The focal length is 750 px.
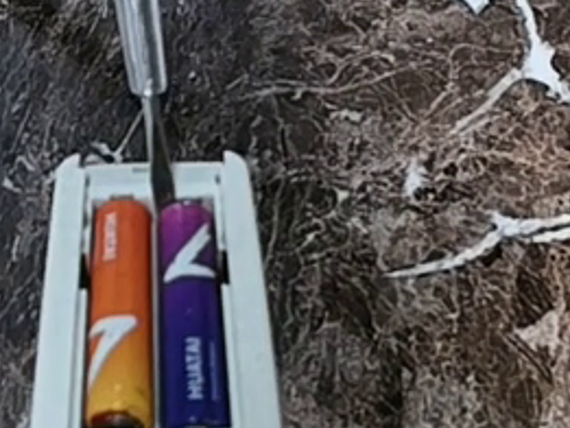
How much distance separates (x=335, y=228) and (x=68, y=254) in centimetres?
18.5

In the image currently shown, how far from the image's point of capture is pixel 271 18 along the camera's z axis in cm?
36.7

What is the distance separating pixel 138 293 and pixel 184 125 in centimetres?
26.1

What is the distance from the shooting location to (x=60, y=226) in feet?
0.403

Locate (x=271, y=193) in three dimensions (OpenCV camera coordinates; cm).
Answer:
(-0.6, -0.9, 32.0)

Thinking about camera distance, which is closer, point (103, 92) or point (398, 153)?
point (398, 153)

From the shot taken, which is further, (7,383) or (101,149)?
(101,149)

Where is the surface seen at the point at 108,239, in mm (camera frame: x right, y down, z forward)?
(-29, 4, 120)

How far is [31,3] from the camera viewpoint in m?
0.522

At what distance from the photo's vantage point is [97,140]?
1.317ft

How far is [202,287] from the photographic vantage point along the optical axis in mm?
115

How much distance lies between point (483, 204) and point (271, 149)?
0.342ft

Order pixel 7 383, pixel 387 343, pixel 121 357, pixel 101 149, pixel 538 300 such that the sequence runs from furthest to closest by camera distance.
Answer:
pixel 101 149, pixel 7 383, pixel 387 343, pixel 538 300, pixel 121 357

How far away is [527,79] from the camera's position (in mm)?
276

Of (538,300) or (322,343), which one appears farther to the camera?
(322,343)

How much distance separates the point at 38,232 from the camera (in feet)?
1.301

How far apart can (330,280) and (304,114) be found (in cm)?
8.1

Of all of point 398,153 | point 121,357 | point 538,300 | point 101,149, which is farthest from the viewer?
point 101,149

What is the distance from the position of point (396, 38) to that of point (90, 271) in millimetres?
233

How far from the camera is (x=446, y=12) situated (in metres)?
0.310

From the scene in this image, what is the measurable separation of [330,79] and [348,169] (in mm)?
49

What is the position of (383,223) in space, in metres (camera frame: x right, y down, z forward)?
(0.037, 0.003, 0.285)

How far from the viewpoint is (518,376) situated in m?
0.232
